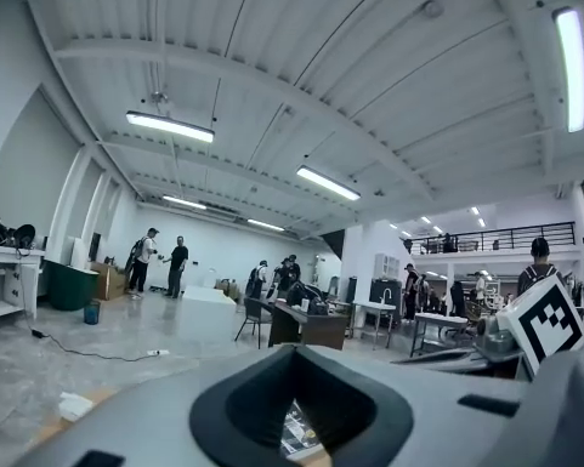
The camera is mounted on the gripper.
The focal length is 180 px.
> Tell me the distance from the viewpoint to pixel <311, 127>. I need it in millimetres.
About 2208 mm.
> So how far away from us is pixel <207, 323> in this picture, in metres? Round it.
About 2.17 m.
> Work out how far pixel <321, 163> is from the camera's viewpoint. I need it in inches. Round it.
About 114 in.
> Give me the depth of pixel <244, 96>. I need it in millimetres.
About 1825 mm.
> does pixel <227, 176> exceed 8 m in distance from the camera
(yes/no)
No.
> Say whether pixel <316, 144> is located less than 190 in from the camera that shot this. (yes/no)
Yes.
